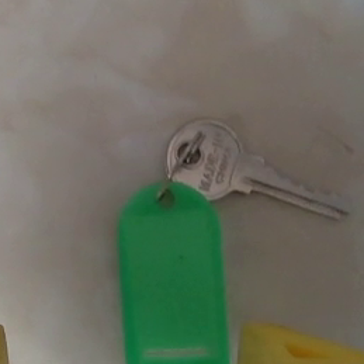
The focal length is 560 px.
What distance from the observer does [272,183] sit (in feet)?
0.417

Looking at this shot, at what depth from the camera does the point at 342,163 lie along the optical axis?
128 mm

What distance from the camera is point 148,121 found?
12.6 centimetres

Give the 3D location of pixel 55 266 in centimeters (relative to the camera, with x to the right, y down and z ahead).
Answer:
(-2.9, 1.9, 12.4)

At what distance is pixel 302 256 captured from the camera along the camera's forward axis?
127 mm

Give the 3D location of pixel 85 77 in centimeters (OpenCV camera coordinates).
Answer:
(-2.3, -2.4, 12.6)

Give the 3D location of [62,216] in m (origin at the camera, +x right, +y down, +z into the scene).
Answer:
(-0.027, 0.008, 0.124)

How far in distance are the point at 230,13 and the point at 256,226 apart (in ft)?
0.162

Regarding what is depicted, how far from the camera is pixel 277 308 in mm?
126

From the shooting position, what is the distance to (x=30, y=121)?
4.90 inches

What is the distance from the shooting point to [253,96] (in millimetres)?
128

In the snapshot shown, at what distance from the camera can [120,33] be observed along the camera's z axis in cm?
12.7

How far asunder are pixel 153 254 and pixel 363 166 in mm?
51

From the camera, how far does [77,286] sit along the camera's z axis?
124 mm

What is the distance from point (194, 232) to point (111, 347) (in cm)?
3.2

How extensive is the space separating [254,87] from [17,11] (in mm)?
59

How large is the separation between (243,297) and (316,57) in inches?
2.24

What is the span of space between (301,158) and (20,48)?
0.228 ft
